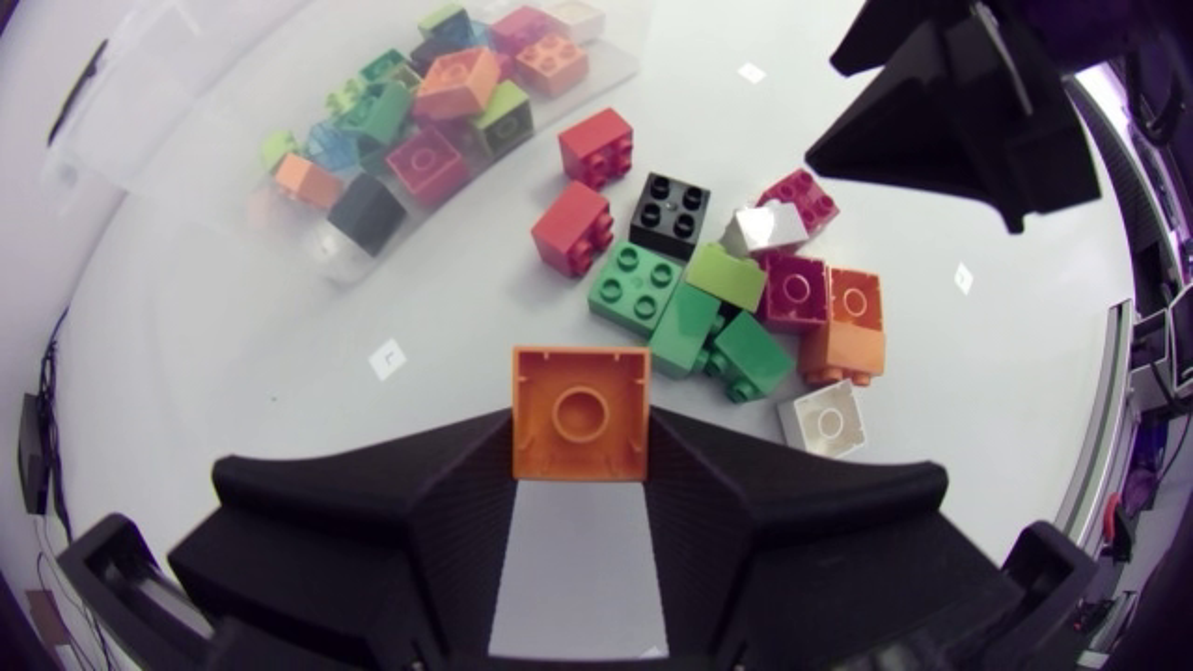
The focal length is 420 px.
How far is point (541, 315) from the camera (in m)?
0.197
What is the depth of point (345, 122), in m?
0.126
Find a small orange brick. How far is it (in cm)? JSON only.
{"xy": [582, 403], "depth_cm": 9.9}
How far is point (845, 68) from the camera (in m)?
0.149
